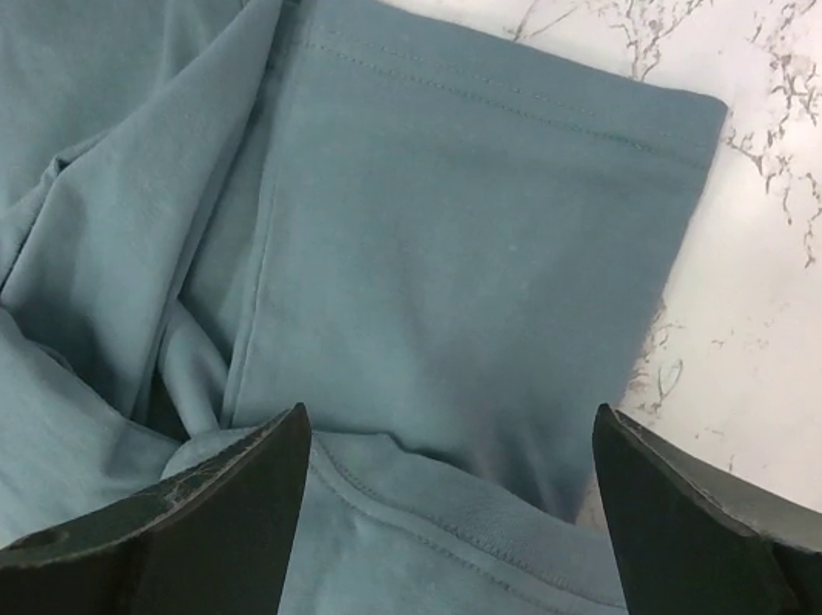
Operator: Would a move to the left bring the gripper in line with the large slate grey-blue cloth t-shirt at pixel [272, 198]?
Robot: yep
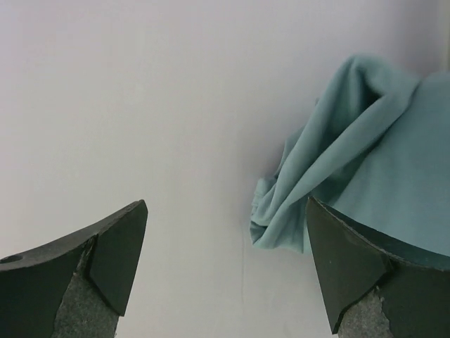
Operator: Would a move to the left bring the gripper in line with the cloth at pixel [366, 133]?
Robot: nope
